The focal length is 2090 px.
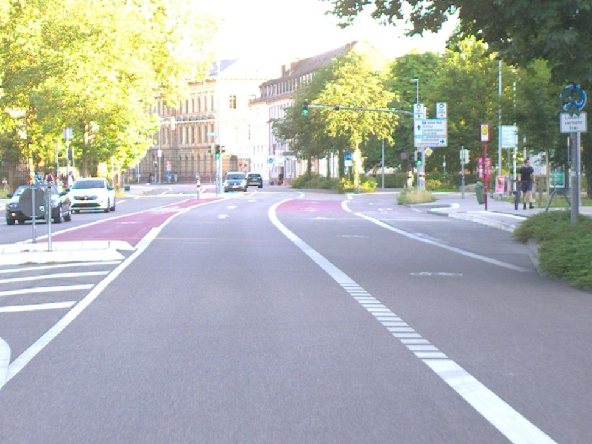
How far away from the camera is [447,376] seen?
51.3 feet

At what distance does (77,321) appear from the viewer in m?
20.6

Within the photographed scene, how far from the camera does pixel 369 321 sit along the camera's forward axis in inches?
831

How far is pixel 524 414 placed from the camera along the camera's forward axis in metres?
13.2

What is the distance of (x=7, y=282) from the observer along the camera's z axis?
27.8 metres

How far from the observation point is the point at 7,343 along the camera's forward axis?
1812 cm

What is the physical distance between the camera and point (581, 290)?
2722 centimetres
